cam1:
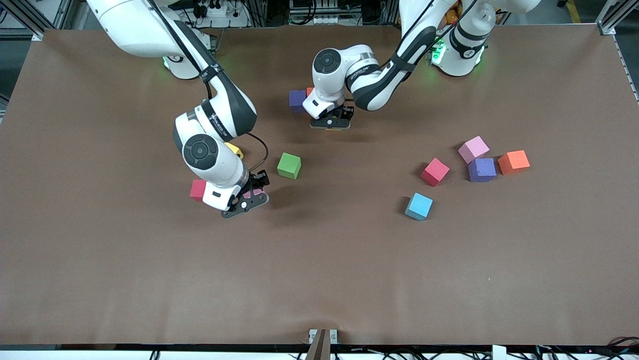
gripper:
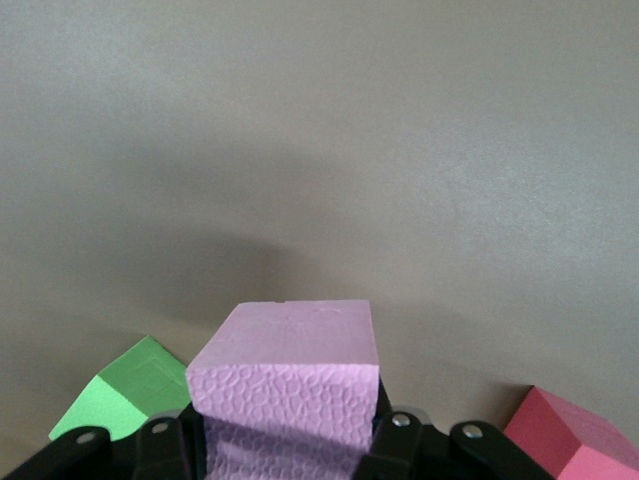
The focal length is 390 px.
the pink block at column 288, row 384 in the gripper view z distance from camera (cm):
11.5
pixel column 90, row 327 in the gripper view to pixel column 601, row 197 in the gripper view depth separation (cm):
4.8
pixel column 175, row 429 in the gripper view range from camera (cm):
10.9
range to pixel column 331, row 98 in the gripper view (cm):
25.1
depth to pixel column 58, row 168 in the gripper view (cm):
27.6
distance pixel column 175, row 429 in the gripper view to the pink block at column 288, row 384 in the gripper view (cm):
3.4
